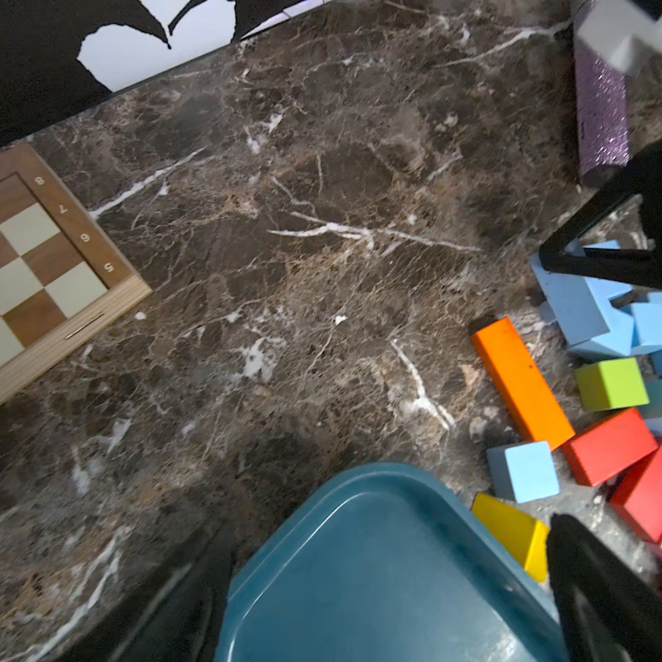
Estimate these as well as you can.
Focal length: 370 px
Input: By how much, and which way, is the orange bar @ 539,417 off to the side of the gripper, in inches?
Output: right 4.2
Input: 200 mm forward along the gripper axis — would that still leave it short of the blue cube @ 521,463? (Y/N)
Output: N
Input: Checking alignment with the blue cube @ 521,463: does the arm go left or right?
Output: right
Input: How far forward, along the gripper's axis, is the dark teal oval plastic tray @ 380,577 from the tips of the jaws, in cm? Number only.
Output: 7.2
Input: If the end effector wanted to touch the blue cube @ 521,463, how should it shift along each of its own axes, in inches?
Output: right 3.3, down 3.5, forward 4.1
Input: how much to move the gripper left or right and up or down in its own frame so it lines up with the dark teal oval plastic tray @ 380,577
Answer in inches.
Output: left 0.1, down 5.6
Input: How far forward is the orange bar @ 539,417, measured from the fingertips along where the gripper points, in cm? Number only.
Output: 13.7
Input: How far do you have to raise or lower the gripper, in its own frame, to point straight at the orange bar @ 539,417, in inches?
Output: down 3.2
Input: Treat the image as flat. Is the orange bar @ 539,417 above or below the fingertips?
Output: above
